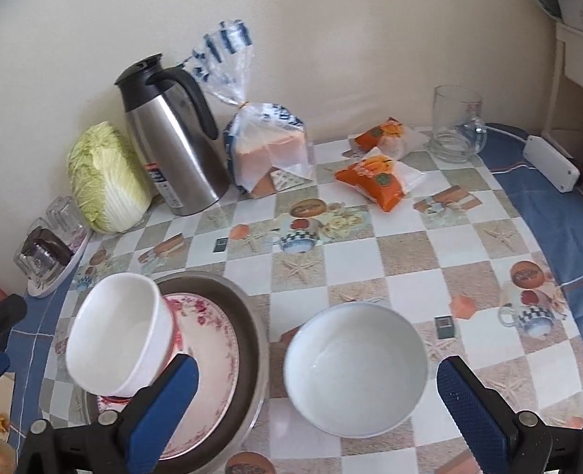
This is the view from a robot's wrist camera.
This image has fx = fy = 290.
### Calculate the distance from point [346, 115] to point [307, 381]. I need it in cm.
Approximately 47.2 centimetres.

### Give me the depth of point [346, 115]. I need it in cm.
Approximately 51.5 centimetres.

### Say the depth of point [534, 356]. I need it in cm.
Approximately 19.6 centimetres.

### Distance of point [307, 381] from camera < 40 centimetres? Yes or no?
Yes.

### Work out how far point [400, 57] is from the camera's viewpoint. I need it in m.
Approximately 0.422 metres.

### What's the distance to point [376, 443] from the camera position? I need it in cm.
Approximately 19.9 centimetres.

